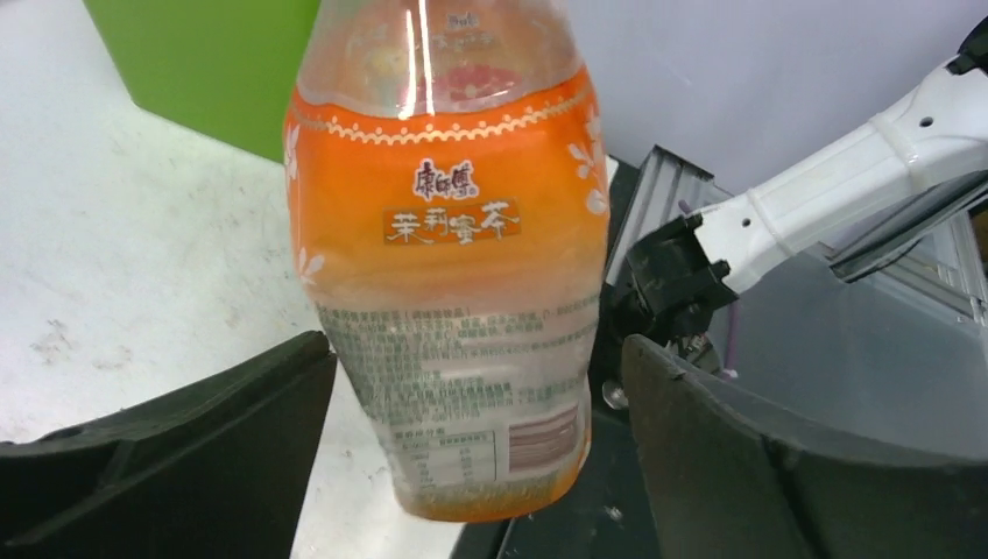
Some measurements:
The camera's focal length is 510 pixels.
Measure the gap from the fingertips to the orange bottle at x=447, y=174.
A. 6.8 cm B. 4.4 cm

A. 6.8 cm

